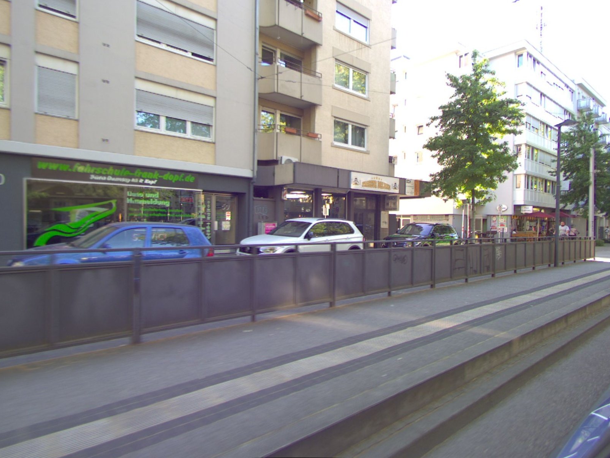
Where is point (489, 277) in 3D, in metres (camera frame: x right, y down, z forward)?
(4.36, 1.10, 9.04)

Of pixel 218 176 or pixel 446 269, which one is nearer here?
pixel 446 269

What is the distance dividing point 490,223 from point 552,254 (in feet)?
85.8

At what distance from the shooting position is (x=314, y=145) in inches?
669

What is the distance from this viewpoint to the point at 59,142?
10886 mm

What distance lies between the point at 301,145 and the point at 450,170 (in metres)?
8.32

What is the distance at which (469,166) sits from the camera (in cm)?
1862

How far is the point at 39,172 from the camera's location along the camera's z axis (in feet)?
34.8

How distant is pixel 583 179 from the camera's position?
1286 inches

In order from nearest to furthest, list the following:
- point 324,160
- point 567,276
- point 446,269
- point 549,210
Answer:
1. point 446,269
2. point 567,276
3. point 324,160
4. point 549,210

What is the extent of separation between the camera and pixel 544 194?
37663mm

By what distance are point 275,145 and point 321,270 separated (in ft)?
35.6

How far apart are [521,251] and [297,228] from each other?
622 centimetres

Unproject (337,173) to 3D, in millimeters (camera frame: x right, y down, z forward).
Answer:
(1369, -2231, 15924)

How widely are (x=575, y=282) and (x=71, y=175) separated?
13276 millimetres

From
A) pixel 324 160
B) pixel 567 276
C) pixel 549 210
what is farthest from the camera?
pixel 549 210

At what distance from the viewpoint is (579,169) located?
3524 cm

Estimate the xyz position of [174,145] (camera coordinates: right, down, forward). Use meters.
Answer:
(-4.58, -2.79, 13.15)

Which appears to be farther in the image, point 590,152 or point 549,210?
point 549,210

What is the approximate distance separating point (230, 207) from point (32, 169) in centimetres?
726

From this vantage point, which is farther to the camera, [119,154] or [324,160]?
[324,160]

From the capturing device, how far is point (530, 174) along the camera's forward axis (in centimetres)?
3488

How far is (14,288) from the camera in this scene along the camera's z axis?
317 cm
